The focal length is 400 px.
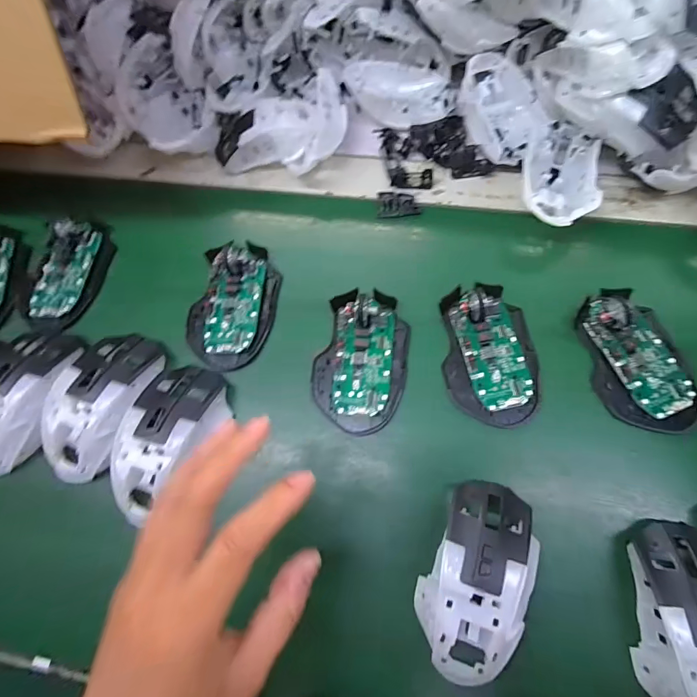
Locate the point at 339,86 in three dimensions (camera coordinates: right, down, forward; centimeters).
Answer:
(-0.7, -25.6, 37.4)

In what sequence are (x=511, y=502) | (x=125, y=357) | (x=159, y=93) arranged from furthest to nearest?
(x=159, y=93)
(x=125, y=357)
(x=511, y=502)

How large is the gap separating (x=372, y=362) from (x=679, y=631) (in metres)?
0.25

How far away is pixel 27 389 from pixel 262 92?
33.4 centimetres

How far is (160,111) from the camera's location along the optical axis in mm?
420

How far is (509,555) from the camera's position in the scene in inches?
9.78

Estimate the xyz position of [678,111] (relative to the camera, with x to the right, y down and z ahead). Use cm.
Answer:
(27.7, -19.8, 29.5)

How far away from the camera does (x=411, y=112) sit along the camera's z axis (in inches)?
15.21

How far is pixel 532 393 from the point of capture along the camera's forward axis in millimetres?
294

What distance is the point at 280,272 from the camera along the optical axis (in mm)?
366

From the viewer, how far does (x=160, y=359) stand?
0.34m

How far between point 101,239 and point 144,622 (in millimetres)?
348

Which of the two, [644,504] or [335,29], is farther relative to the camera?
[335,29]

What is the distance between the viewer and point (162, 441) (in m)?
0.30

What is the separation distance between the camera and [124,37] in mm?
423

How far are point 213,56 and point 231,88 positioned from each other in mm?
44

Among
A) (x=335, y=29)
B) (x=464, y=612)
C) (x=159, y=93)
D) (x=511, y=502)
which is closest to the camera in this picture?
(x=464, y=612)

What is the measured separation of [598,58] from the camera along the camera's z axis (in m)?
0.28

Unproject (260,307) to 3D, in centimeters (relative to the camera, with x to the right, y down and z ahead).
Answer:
(-7.4, -3.7, 35.4)

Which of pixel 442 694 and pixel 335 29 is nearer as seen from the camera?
pixel 442 694

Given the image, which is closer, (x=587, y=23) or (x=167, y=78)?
(x=587, y=23)

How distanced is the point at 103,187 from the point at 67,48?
0.581 ft
